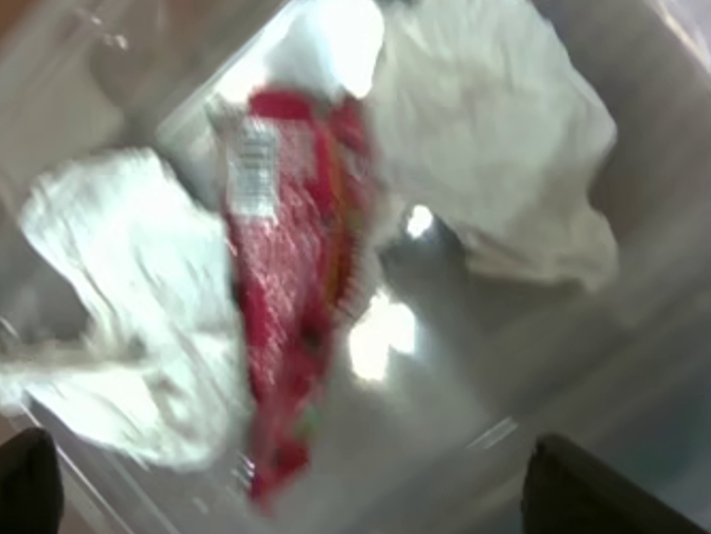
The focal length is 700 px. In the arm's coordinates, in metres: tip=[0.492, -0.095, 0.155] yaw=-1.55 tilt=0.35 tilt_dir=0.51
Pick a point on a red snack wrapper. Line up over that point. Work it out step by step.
Red snack wrapper: at (297, 152)
Spot straight below the gripper: (362, 271)
Gap right in the picture ≈ -0.021 m
Gap up in the picture ≈ 0.040 m
Picture right, in the arm's axes = (cos(yaw), sin(yaw)) = (cos(-1.55), sin(-1.55)) = (0.021, -1.000)
Picture up, in the arm's axes = (-sin(yaw), cos(yaw)) = (1.000, 0.021)
Move = gap right * picture right + gap up * picture up = -0.021 * (0.021, -1.000) + 0.040 * (1.000, 0.021) = (0.040, 0.022) m
New position = tip + move = (0.492, -0.095) + (0.040, 0.022) = (0.532, -0.073) m
Distance to move = sqrt(0.040^2 + 0.022^2) = 0.046 m
Lined up already (within 0.02 m)? 0.046 >= 0.02, so no
